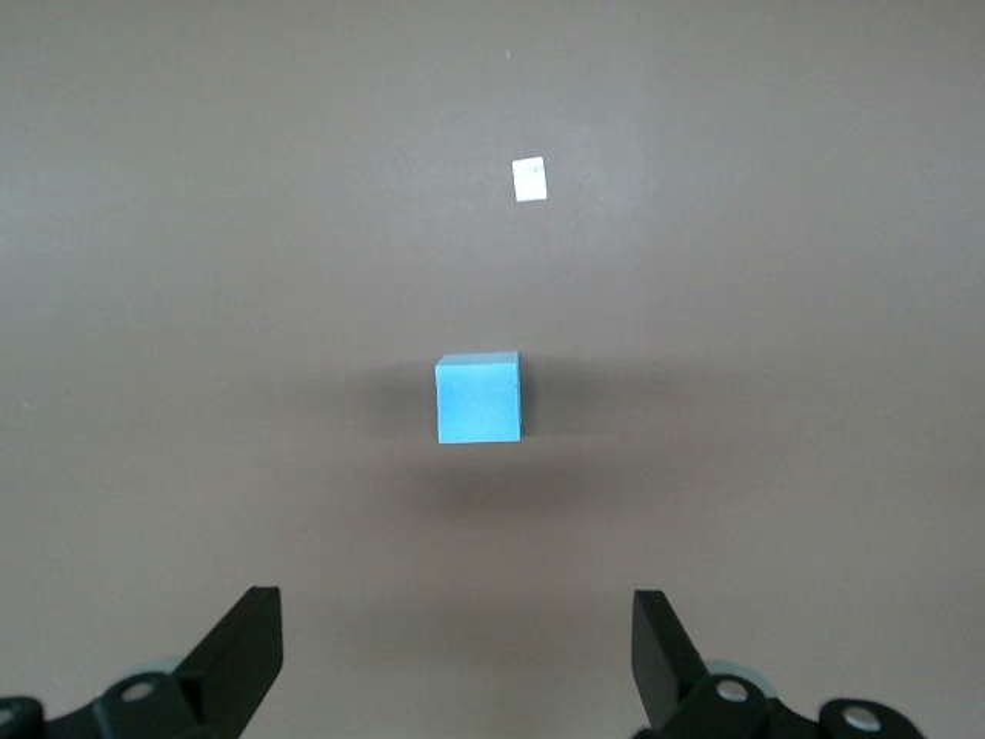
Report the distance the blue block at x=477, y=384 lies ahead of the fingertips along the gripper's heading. 0.277 m or so.
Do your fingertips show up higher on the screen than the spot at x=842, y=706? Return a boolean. True.
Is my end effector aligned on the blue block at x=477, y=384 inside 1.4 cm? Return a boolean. false
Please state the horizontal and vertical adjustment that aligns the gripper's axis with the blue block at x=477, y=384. It's 0.004 m to the left and 0.032 m up in the gripper's frame.
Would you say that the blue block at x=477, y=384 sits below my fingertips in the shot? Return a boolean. False.
